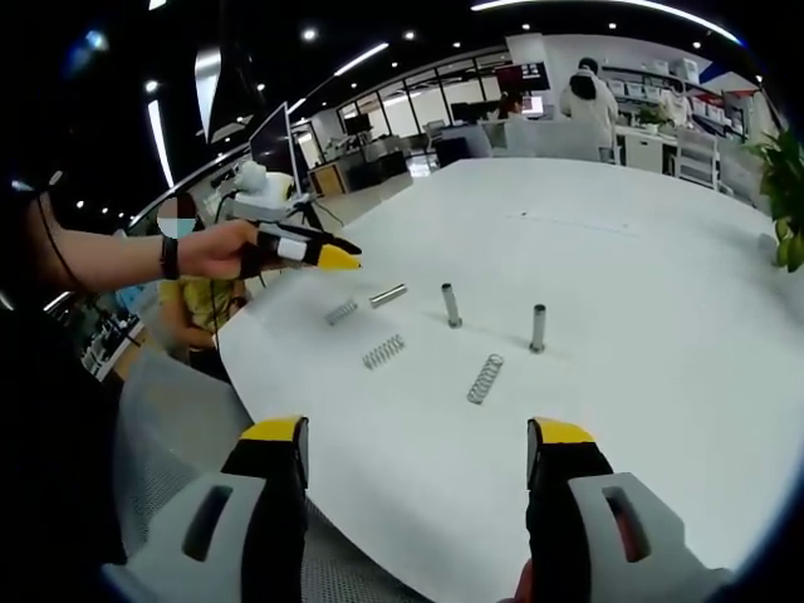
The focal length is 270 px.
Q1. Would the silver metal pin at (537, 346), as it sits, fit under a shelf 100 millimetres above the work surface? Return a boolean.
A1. true

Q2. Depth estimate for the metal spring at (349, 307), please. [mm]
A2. about 414 millimetres

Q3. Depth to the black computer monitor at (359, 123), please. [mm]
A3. about 4068 millimetres

